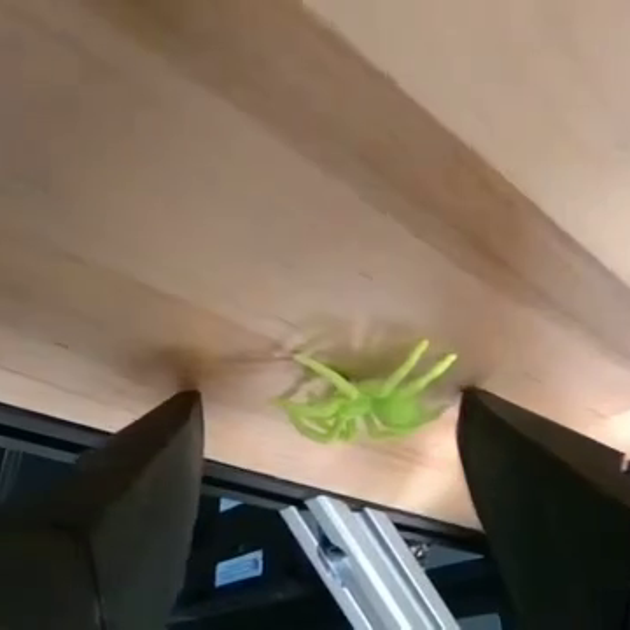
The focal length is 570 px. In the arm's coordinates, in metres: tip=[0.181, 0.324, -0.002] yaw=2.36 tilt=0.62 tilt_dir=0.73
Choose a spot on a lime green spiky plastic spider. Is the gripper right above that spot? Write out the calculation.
Lime green spiky plastic spider: at (366, 401)
Where the gripper would land: (340, 411)
Error right in the image ≈ 0.004 m
Error up in the image ≈ 0.004 m
Image right, in the arm's axes = (cos(yaw), sin(yaw)) = (cos(2.36), sin(2.36)) = (-0.710, 0.704)
Image up, in the arm's axes = (-sin(yaw), cos(yaw)) = (-0.704, -0.710)
Move = error right × image right + error up × image up = 0.004 × (-0.710, 0.704) + 0.004 × (-0.704, -0.710) = (-0.006, 0.000) m
Target = tip + move = (0.181, 0.324) + (-0.006, 0.000) = (0.175, 0.324) m
Length of the move = √((-0.006)² + 0.000²) = 0.006 m
Lined up (within 0.02 m)? 0.006 < 0.02, so yes
